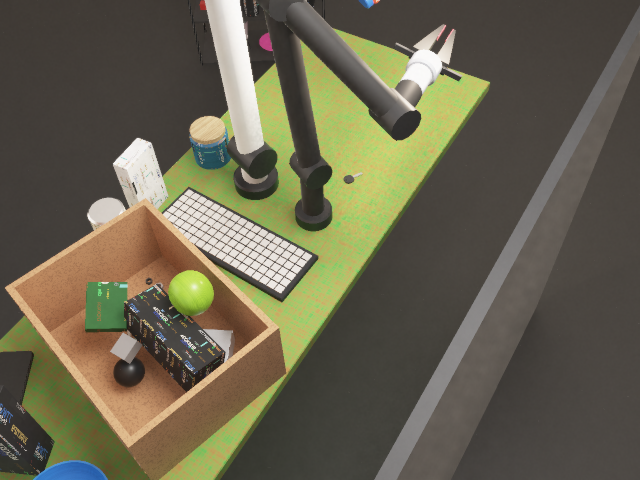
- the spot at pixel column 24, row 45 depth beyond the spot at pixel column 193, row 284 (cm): 214
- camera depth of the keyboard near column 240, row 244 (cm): 146
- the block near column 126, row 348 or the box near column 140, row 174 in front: block
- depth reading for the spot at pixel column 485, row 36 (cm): 325
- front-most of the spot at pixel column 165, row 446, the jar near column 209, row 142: spot at pixel column 165, row 446
